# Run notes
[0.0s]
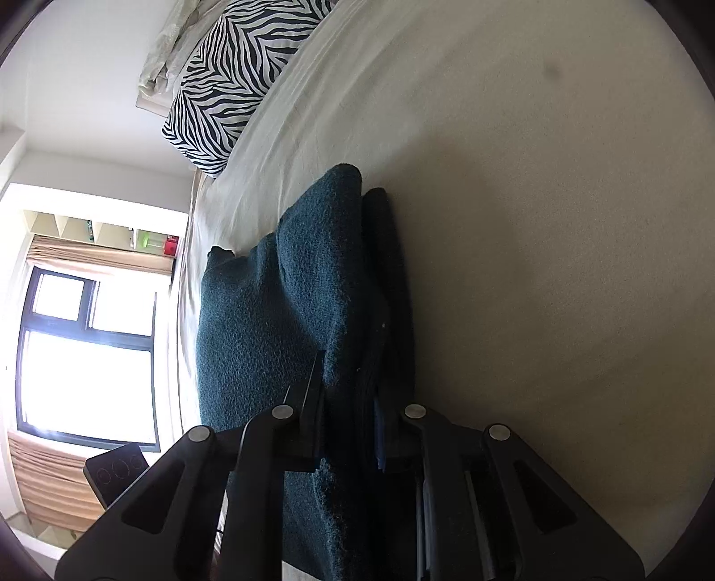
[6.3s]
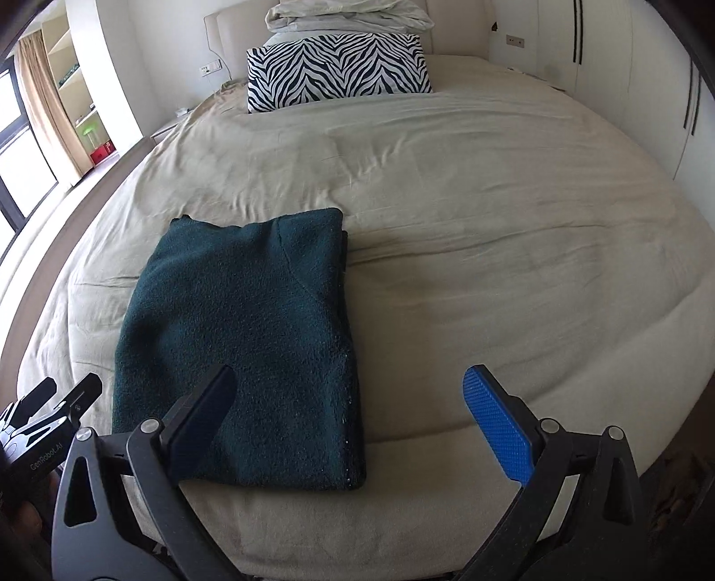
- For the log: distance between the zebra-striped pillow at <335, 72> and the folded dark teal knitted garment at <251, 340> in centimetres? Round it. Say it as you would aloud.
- Eighty-nine centimetres
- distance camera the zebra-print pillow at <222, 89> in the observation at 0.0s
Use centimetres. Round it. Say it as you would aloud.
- Fifty-one centimetres
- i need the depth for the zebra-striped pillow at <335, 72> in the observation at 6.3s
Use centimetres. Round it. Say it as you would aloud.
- Sixty-nine centimetres
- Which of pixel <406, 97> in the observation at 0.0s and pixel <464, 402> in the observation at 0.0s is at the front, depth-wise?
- Pixel <464, 402> in the observation at 0.0s
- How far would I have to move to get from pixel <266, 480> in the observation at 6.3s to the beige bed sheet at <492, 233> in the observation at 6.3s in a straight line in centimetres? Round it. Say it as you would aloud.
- Thirty-three centimetres
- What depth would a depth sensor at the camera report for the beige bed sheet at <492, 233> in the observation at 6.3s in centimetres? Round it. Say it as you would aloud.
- Twenty-nine centimetres
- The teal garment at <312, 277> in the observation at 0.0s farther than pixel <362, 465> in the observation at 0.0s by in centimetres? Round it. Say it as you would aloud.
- Five centimetres
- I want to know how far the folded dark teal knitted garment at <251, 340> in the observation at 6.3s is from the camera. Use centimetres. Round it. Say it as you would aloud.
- Twenty centimetres
